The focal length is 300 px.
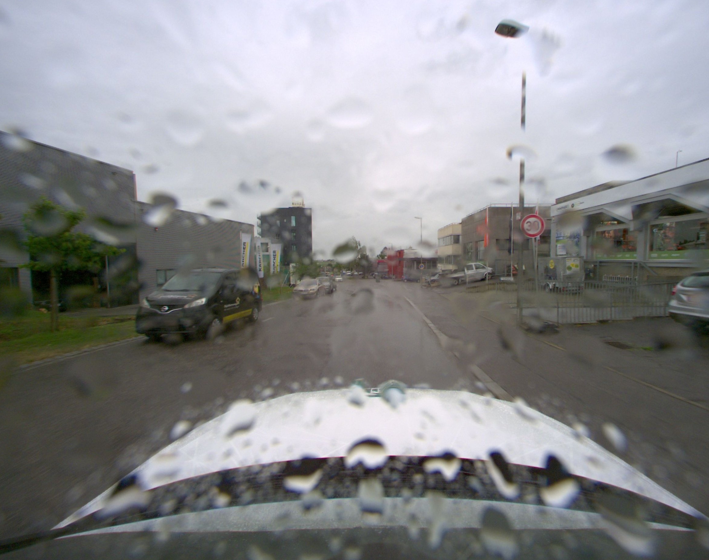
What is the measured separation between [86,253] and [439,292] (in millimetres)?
20110

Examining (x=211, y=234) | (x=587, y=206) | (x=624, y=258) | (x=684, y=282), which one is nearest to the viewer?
(x=684, y=282)

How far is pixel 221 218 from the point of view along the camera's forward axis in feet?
104

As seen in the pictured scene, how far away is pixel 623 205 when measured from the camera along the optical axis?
15.4 m

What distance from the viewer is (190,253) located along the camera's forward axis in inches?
1098

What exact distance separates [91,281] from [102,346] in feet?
76.7

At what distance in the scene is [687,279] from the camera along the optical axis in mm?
6004

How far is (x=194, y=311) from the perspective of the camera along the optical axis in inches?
290

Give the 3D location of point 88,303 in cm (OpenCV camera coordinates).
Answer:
(-1889, 167, 2253)

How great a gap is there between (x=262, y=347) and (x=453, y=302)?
436 inches

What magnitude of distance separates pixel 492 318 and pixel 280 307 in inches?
397

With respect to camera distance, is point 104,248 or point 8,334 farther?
point 8,334

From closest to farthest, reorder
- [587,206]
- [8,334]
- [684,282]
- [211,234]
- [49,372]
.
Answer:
1. [49,372]
2. [684,282]
3. [8,334]
4. [587,206]
5. [211,234]

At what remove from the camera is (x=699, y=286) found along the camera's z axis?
5.65 m

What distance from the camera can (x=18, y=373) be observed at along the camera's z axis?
5.15 metres

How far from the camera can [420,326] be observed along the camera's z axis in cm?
889

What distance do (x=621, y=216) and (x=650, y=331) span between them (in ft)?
39.1

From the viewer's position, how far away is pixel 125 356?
6.47 metres

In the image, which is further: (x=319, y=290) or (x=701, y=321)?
(x=319, y=290)

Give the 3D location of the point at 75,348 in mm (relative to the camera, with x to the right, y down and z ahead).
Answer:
(-6016, 1450, 6850)

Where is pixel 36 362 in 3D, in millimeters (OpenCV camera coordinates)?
(-5830, 1495, 5887)

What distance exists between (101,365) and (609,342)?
10.1 metres

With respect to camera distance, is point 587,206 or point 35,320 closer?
point 35,320
